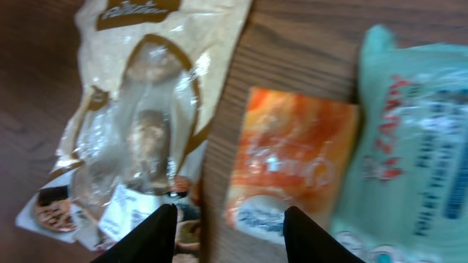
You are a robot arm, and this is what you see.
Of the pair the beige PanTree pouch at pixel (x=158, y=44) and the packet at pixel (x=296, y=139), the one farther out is the beige PanTree pouch.
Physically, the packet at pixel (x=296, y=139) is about 73 mm in length.
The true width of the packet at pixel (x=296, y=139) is 51 mm.
